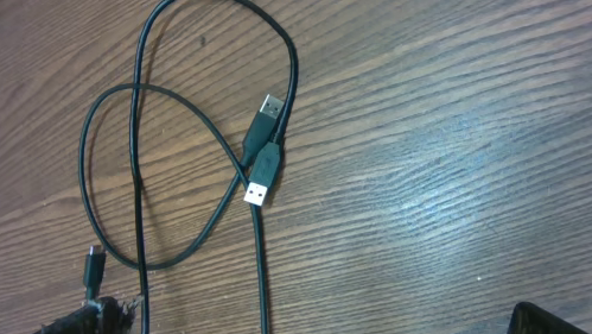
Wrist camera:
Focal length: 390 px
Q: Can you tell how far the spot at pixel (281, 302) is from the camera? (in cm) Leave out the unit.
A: 24.0
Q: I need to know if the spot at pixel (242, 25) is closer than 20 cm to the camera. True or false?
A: False
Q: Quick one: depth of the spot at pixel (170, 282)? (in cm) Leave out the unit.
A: 27.7
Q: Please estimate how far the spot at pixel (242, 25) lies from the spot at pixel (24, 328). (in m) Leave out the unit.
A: 0.305
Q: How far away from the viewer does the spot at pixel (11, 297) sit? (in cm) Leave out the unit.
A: 34.1
